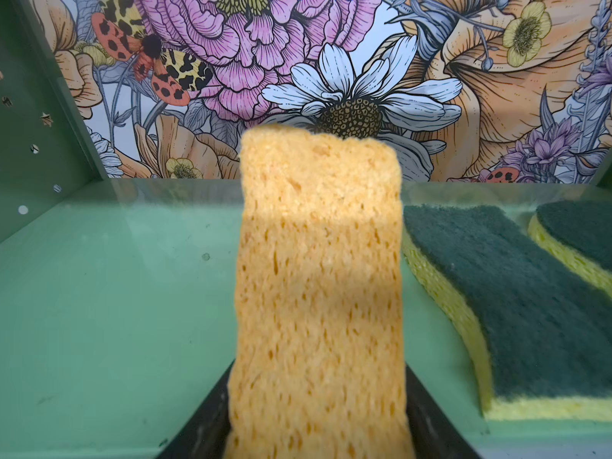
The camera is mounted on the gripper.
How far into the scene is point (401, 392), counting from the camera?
6.9 cm
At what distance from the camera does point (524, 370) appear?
8.7 cm
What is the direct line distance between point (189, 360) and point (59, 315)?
7.4 cm
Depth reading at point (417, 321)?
12.8 cm
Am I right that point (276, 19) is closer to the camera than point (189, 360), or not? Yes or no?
no
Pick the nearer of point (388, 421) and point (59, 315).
point (388, 421)
